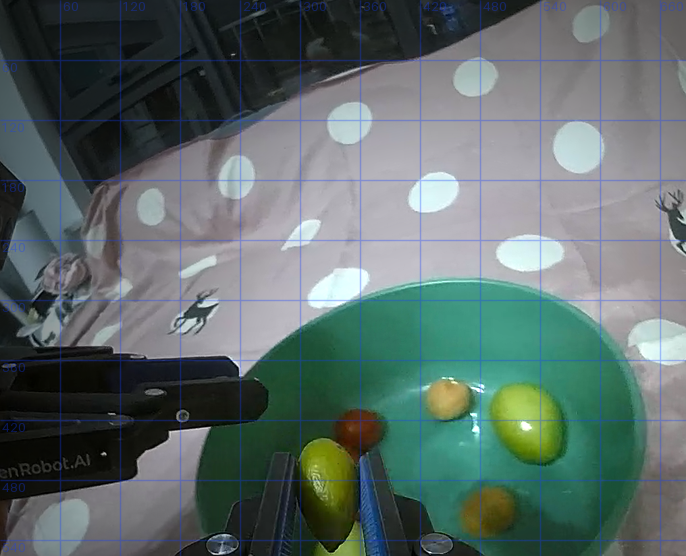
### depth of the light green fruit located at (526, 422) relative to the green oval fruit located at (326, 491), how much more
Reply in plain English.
Depth difference is 9.3 cm.

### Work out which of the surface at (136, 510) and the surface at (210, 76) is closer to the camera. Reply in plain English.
The nearer one is the surface at (136, 510).

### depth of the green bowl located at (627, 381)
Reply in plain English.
Close to 13.7 cm.

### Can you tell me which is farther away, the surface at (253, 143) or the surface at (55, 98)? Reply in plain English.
The surface at (55, 98), I'd say.

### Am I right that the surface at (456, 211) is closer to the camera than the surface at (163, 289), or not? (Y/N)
Y

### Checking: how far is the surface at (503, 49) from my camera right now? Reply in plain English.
Roughly 51.0 cm from the viewpoint.

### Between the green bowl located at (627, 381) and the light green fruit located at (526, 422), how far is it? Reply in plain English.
Around 7.0 cm.

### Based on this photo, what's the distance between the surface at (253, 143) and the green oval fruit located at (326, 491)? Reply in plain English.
My estimate is 63.2 cm.

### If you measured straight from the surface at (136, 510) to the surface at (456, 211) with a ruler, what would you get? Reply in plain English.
Somewhere around 46.3 cm.

